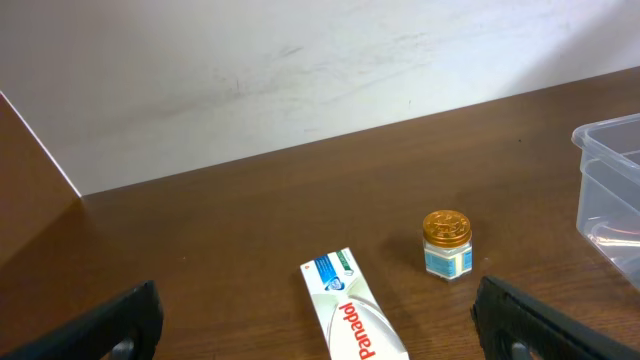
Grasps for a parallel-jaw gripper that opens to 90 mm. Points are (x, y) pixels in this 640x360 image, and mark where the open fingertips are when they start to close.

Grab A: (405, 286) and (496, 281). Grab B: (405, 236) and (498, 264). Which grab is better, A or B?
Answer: B

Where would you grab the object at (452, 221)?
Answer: [[412, 249], [484, 250]]

